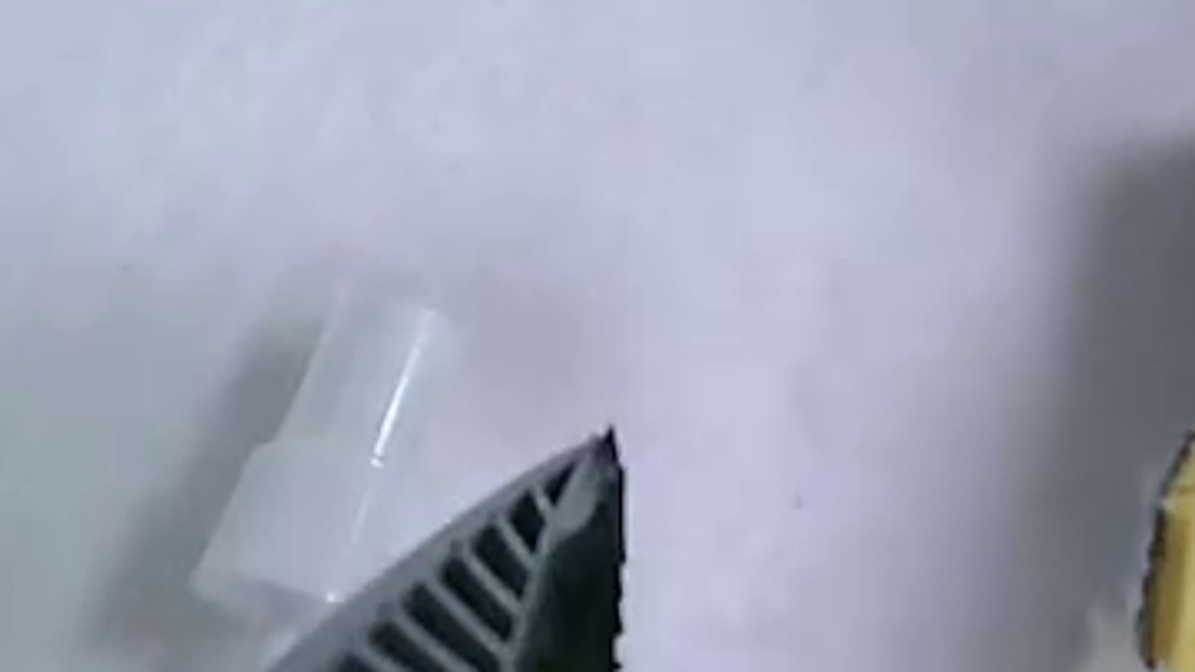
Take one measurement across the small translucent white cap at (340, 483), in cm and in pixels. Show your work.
Physical size: about 4.3 cm
Edge pixels: (276, 616), (426, 306)
Size in the image = sqrt((426 - 276)^2 + (616 - 306)^2) = 344 px
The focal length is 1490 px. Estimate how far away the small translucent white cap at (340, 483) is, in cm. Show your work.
Depth = focal length * physical size / size in the image = 1490 * 4.3 / 344 = 18.6 cm
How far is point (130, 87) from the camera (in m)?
0.210
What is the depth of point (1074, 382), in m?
0.226
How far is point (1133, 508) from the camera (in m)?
0.218
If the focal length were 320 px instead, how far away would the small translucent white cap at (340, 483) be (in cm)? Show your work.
Depth = focal length * physical size / size in the image = 320 * 4.3 / 344 = 4.0 cm
